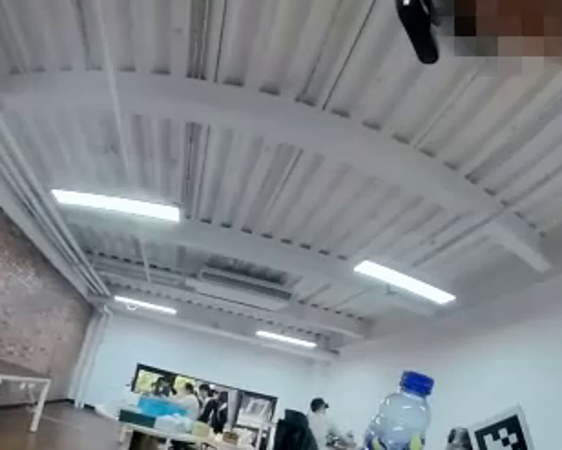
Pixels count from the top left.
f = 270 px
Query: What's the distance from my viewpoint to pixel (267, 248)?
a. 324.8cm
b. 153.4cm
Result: a. 324.8cm
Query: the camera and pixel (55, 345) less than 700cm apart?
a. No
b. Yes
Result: b. Yes
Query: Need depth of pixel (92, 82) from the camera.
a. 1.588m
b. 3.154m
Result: a. 1.588m
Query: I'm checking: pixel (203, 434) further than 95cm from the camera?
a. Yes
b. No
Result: a. Yes
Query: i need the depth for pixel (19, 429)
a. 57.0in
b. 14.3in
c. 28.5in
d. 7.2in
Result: a. 57.0in
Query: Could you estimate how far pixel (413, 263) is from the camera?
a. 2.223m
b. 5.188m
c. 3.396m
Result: c. 3.396m
